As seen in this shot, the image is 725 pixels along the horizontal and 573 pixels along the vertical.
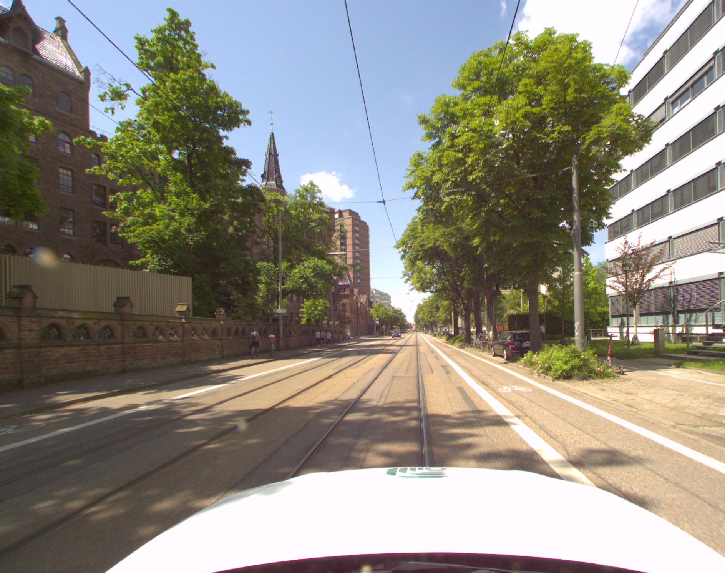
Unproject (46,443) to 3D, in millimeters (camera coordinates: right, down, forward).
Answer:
(-4619, 2330, 5994)

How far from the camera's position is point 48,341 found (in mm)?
12823

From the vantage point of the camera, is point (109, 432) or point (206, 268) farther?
point (206, 268)

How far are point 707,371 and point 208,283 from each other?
968 inches

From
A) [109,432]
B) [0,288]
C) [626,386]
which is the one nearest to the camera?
[109,432]

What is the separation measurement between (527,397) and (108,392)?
36.3 ft

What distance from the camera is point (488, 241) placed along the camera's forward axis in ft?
53.0

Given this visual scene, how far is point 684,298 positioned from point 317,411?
2643cm

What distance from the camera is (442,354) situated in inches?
873

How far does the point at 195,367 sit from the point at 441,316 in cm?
5069

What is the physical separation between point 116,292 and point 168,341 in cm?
395

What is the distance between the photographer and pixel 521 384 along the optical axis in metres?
9.44

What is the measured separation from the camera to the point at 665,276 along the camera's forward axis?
2300cm

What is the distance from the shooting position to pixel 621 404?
6.61m

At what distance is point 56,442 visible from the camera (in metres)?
6.02

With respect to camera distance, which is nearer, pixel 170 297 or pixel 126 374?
pixel 126 374

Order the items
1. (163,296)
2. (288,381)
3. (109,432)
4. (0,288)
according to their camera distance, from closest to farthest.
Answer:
(109,432) → (288,381) → (0,288) → (163,296)

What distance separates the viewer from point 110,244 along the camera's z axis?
42.8 m

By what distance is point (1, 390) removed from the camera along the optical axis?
430 inches

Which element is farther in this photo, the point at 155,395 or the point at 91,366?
the point at 91,366

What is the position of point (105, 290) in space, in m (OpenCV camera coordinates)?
(-11.52, 0.29, 18.83)

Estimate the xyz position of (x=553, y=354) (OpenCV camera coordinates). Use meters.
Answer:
(6.24, 2.14, 11.24)

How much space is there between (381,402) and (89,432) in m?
4.92
